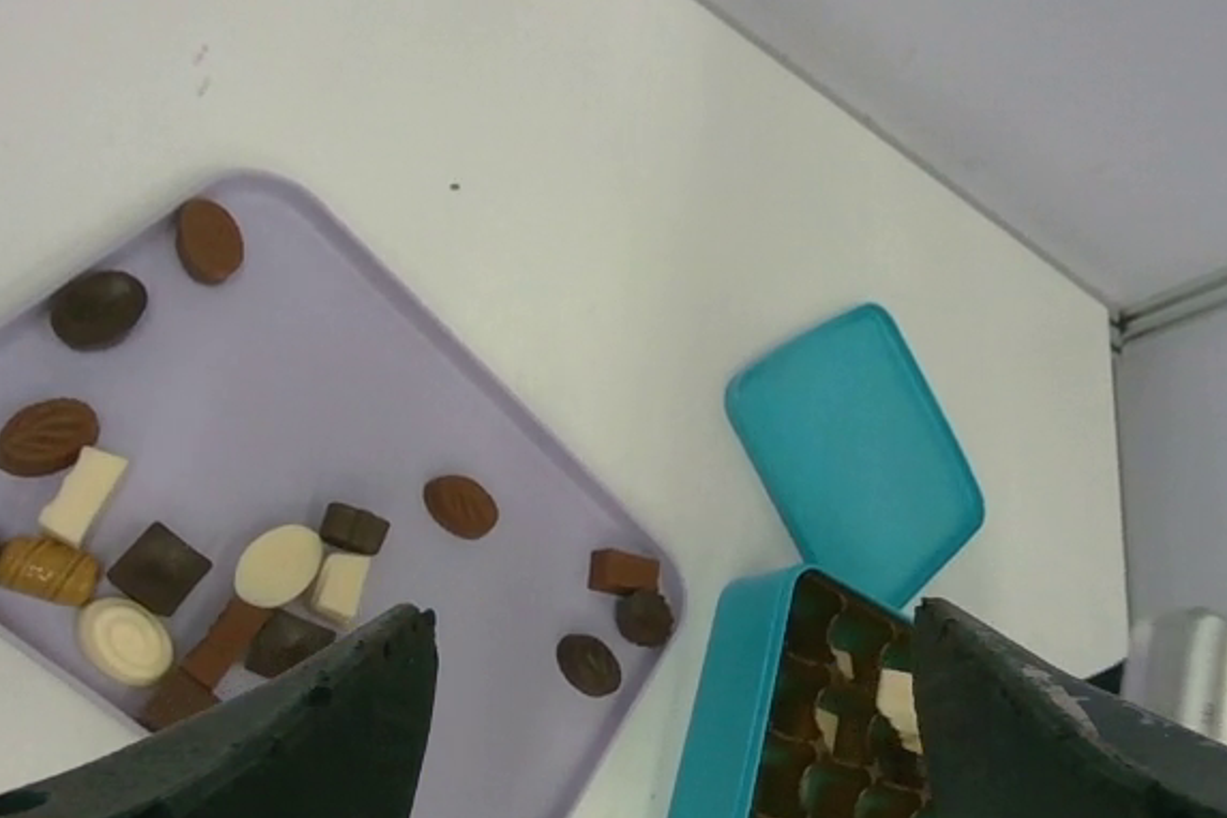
Query: Teleop here, how wide is the dark square chocolate located at (x=159, y=566) so I can set the jaws?
Result: 2.6 cm
Query: Do you think the dark square chocolate located at (x=159, y=566) or the teal lid located at (x=836, y=416) is closer to the camera?
Result: the dark square chocolate
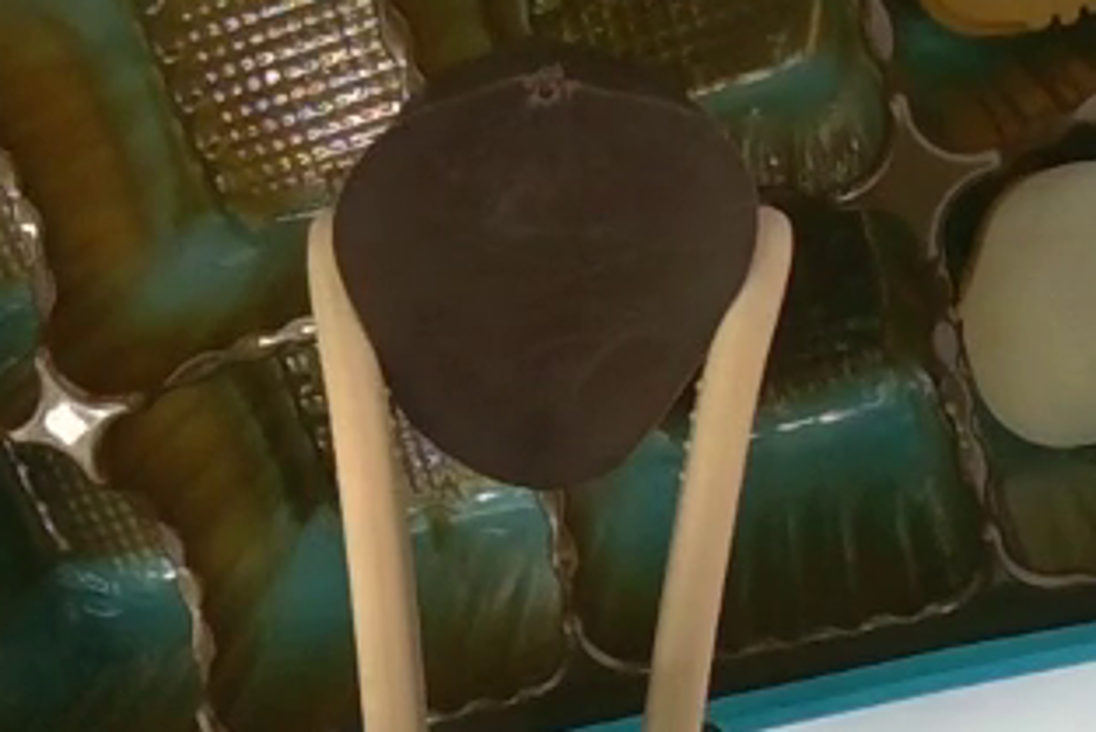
Query: Teleop here, how wide is the dark round chocolate located at (x=551, y=208) so I can set the jaws?
Result: 3.1 cm
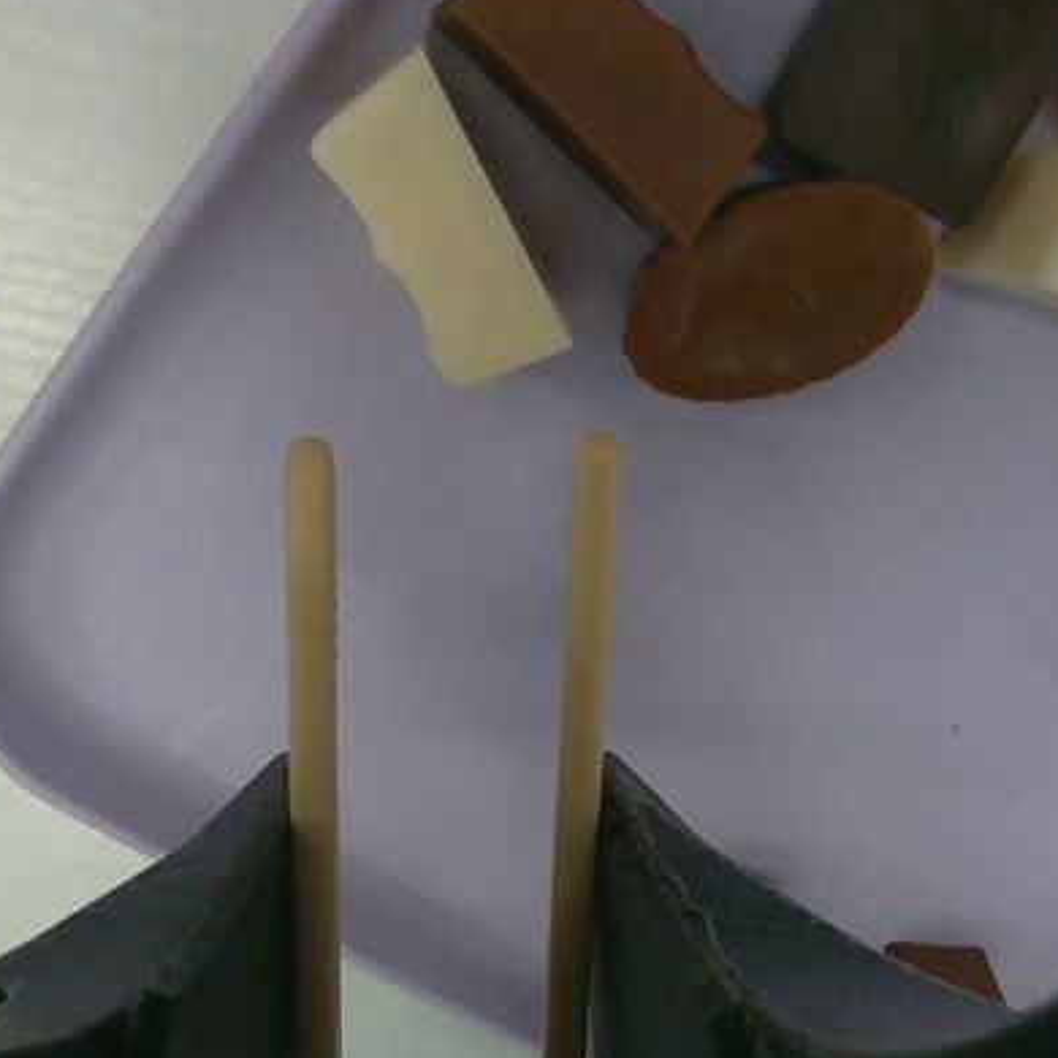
Query: Teleop here, how wide is the cream-white chocolate block located at (x=394, y=155) so I can set the jaws?
Result: 1.4 cm
